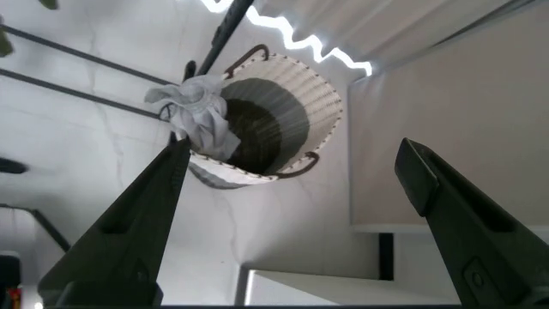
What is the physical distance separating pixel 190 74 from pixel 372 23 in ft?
2.95

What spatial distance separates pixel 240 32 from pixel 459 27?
1007 mm

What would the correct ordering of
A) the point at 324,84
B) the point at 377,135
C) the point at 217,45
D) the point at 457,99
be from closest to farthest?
the point at 217,45 → the point at 324,84 → the point at 457,99 → the point at 377,135

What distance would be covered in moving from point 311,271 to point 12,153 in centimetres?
116.4

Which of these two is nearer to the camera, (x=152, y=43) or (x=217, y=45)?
(x=217, y=45)

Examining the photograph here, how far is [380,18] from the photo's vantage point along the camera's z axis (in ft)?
4.26

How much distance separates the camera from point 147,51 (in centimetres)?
105.9

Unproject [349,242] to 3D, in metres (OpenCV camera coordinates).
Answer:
(0.382, 0.433, 1.370)

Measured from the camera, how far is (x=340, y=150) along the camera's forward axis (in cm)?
147.6

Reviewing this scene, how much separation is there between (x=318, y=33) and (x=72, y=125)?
1.17m

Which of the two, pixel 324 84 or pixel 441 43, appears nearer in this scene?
pixel 324 84

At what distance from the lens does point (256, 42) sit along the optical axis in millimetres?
1317

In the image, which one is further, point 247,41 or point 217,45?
point 247,41

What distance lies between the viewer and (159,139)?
3.392 feet

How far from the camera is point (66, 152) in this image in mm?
887

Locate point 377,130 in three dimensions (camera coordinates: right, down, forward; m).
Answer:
(0.531, -0.122, 1.406)

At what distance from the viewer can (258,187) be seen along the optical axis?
1196 mm

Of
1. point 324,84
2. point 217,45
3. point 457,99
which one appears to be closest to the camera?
point 217,45

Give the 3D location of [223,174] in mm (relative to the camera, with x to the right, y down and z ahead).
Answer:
(-133, 54, 759)

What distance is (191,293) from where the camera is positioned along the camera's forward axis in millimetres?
980

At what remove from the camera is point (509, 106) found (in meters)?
0.97

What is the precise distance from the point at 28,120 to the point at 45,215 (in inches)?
11.74

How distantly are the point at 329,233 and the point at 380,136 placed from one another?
0.54 metres
